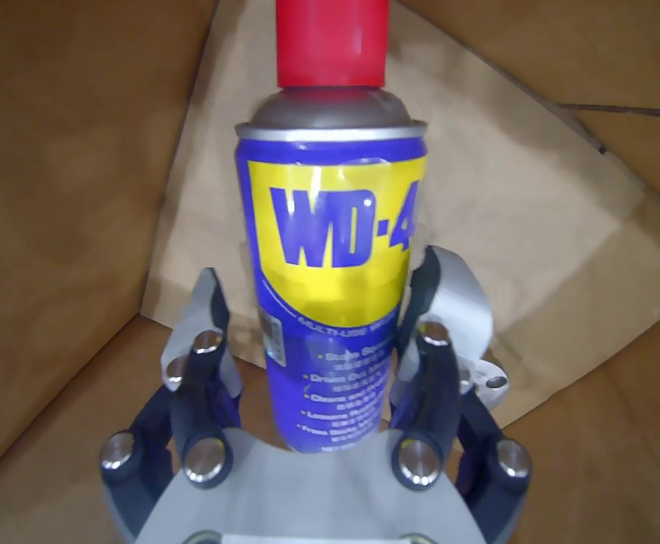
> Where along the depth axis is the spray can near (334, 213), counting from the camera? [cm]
I'd say 7.5 cm.
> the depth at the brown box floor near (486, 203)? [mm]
That's 135 mm.
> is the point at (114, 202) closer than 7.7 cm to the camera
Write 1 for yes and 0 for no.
0
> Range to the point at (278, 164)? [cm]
Around 7.0 cm.
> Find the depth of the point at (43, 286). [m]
Depth: 0.091 m.
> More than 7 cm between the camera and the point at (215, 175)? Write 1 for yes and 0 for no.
1
